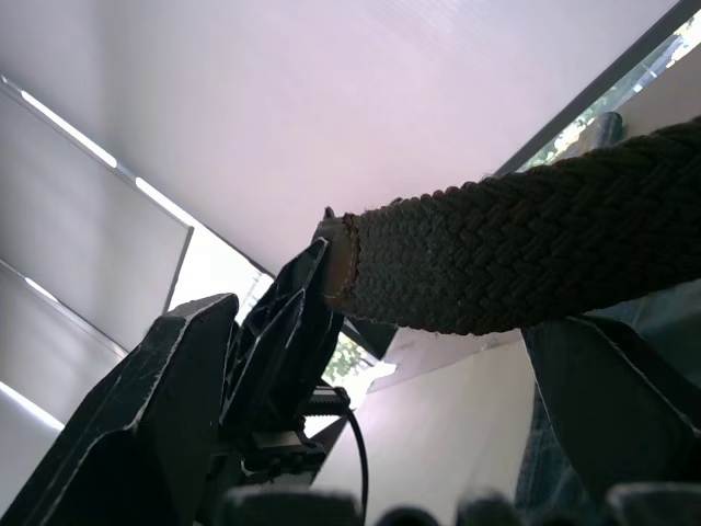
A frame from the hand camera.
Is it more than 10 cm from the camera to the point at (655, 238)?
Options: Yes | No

No

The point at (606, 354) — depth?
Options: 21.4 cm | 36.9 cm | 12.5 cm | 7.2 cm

7.2 cm

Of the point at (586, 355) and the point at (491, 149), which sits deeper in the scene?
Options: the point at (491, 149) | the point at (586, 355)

the point at (491, 149)

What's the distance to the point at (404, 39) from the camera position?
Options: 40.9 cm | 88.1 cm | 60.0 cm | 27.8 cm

88.1 cm

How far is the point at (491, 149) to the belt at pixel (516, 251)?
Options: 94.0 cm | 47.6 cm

94.0 cm

